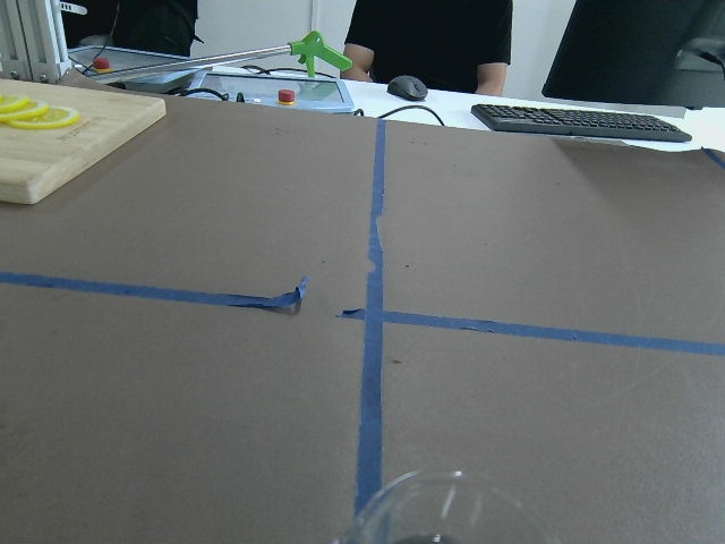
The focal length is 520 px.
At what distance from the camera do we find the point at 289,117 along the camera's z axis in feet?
1.978

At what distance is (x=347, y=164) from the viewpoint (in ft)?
1.615

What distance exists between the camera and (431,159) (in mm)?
532

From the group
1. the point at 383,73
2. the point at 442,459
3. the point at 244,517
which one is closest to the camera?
the point at 244,517

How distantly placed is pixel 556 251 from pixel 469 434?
205 millimetres

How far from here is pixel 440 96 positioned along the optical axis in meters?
1.227

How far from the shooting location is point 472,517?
0.193 m

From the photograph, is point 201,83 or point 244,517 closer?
point 244,517

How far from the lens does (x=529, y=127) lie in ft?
3.364

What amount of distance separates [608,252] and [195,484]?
1.087 ft

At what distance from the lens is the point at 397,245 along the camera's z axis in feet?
1.212

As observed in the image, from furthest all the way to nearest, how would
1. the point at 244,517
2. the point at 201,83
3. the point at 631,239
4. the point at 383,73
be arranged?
1. the point at 383,73
2. the point at 201,83
3. the point at 631,239
4. the point at 244,517

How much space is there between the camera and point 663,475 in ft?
0.721

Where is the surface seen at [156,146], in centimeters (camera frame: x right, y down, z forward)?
(-19.0, -11.3, 48.0)

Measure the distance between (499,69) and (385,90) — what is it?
49.0 centimetres

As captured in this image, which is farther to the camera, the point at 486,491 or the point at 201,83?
the point at 201,83

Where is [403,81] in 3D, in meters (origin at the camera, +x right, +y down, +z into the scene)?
(0.090, -0.425, 1.177)

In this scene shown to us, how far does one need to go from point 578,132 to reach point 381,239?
0.830 m

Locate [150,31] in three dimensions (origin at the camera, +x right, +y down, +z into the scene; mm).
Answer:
(-574, -642, 1404)

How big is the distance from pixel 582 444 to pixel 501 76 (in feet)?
4.889

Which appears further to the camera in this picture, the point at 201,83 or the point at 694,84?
the point at 201,83

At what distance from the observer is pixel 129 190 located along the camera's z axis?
39.6 centimetres

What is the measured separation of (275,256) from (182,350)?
4.00 inches
